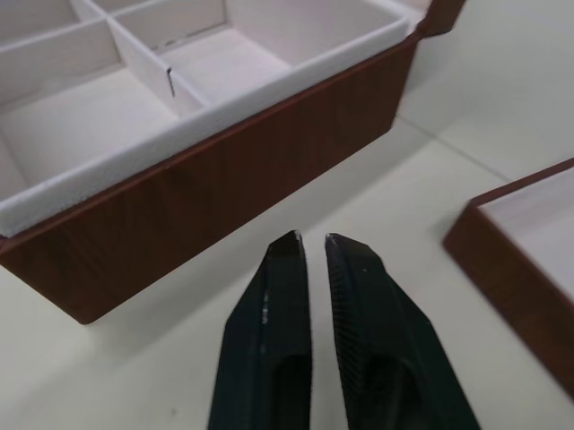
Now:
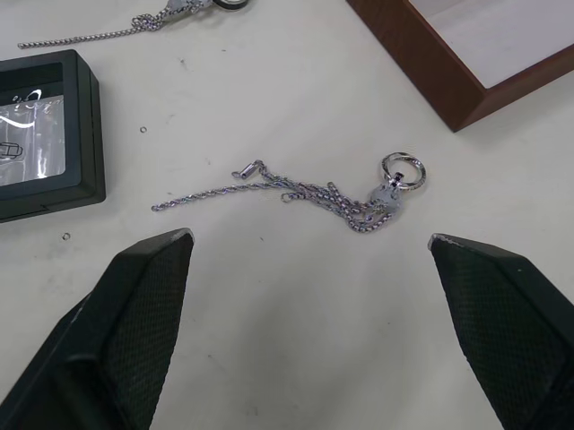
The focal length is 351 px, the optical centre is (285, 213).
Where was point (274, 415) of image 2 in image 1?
out of view
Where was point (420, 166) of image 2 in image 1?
out of view
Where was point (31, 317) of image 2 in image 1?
out of view
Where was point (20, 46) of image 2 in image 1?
out of view
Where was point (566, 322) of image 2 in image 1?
on the gripper
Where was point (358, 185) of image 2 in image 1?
out of view
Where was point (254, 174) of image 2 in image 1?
out of view
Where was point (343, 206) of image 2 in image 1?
out of view
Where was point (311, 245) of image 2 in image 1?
out of view
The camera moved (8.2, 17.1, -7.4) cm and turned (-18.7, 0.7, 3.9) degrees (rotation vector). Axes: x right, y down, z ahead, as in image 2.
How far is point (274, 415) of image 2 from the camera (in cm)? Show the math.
Match in image 1: out of view, so can't triangulate
Estimated depth: about 12.4 cm
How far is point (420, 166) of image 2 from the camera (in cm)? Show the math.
Match in image 1: out of view, so can't triangulate
Estimated depth: about 15.5 cm
